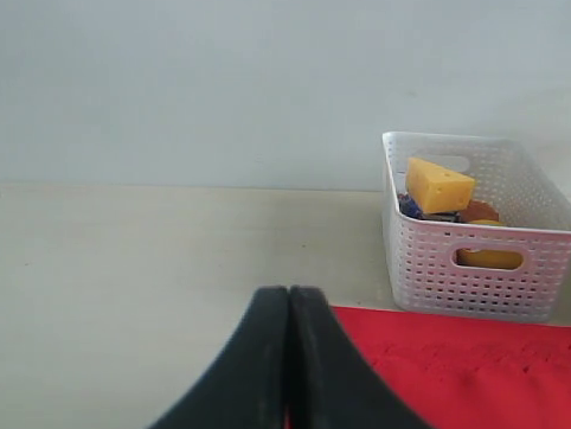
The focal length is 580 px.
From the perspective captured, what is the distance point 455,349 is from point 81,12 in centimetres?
48.1

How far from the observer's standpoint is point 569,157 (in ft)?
2.193

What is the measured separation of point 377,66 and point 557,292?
0.293 meters

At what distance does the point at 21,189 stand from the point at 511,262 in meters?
0.532

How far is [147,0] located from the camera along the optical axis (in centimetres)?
58.6

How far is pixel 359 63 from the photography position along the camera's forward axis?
61.6cm

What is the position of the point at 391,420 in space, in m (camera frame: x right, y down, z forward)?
(0.013, 0.025, 0.074)

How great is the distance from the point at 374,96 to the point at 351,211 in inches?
5.10

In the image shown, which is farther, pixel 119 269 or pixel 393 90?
pixel 393 90

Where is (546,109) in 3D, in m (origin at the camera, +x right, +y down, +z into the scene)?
(0.288, -0.116, 0.640)

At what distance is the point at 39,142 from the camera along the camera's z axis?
67.0 cm

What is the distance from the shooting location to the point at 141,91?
0.637 m

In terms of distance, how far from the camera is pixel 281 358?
0.091m

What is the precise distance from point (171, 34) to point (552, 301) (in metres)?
0.440

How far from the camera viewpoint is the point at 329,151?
0.670 m

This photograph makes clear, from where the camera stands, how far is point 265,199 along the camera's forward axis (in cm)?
66.7

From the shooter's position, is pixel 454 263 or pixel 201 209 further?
pixel 201 209

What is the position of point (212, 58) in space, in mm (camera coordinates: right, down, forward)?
(-78, -167, 616)

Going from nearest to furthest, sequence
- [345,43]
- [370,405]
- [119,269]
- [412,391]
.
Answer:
[370,405] → [412,391] → [119,269] → [345,43]

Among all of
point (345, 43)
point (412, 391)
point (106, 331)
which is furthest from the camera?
point (345, 43)

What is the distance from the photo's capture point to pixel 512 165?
1.941 feet

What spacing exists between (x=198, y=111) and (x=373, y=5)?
0.727 ft

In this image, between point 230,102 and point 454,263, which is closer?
point 454,263
